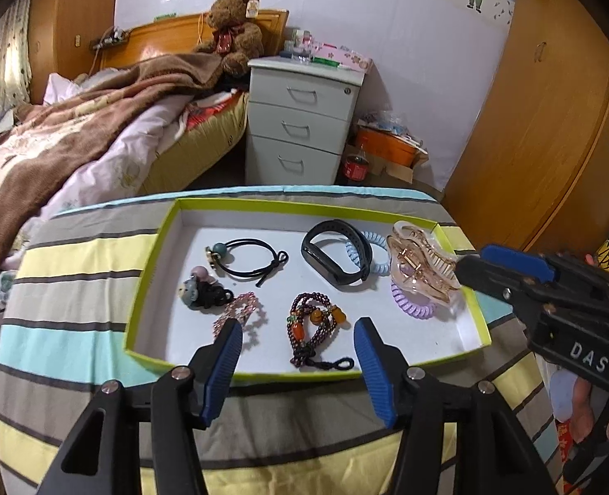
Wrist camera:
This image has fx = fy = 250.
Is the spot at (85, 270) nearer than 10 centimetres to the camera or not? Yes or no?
No
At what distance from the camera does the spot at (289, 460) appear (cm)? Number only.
11.9
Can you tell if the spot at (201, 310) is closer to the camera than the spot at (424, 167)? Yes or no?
Yes
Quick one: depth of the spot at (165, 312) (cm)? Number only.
16.9
